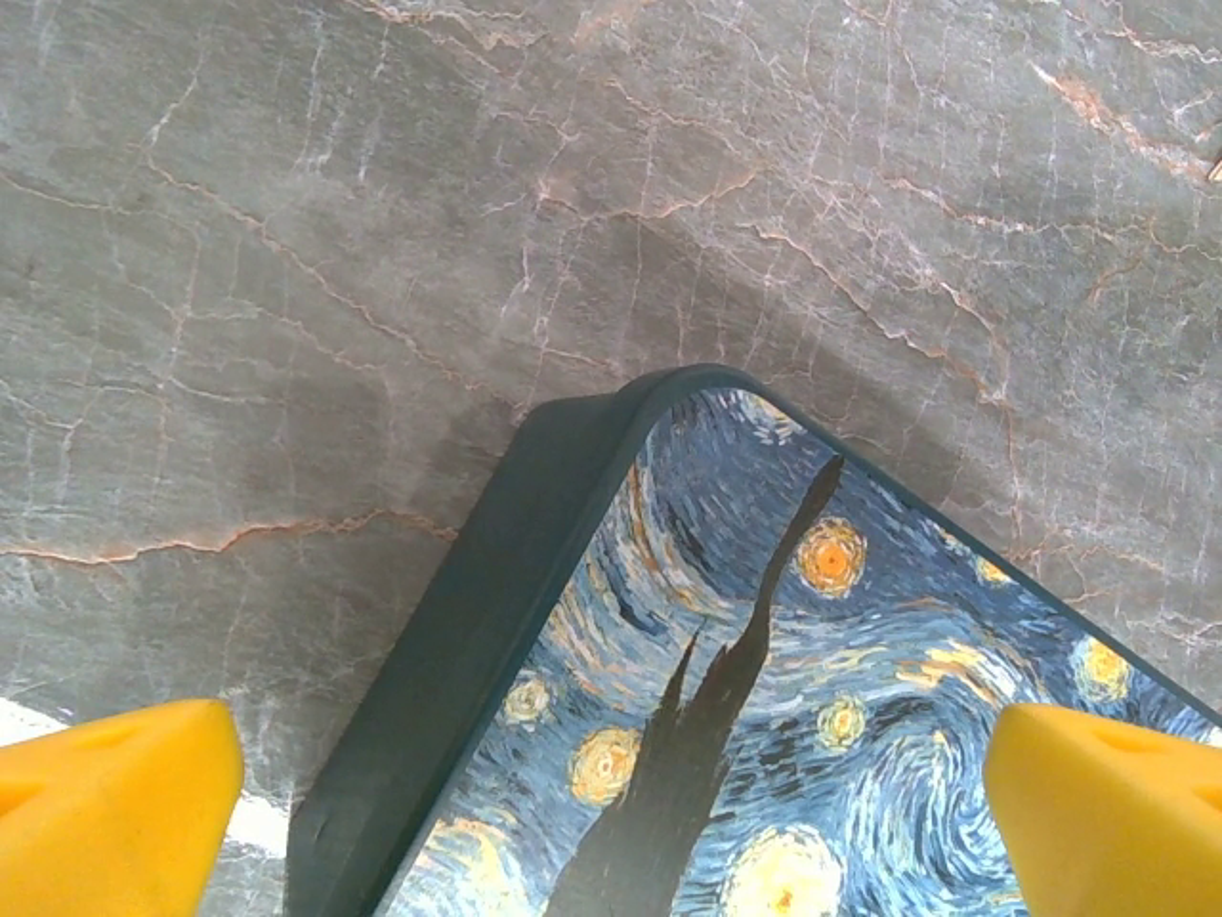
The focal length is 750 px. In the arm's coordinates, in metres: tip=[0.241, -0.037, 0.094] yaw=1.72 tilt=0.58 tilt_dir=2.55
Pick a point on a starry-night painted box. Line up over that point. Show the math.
Starry-night painted box: at (728, 696)
Spot straight below the gripper: (577, 707)
Offset right in the image ~ 0.024 m
Offset up in the image ~ -0.002 m
Image right, in the arm's axes = (cos(yaw), sin(yaw)) = (cos(1.72), sin(1.72)) = (-0.149, 0.989)
Image up, in the arm's axes = (-sin(yaw), cos(yaw)) = (-0.989, -0.149)
Move = offset right * image right + offset up * image up = 0.024 * (-0.149, 0.989) + (-0.002) * (-0.989, -0.149) = (-0.002, 0.024) m
Target = tip + move = (0.241, -0.037) + (-0.002, 0.024) = (0.239, -0.013) m
Distance to move = sqrt((-0.002)**2 + 0.024**2) = 0.024 m
Lined up already (within 0.02 m)? 0.024 >= 0.02, so no
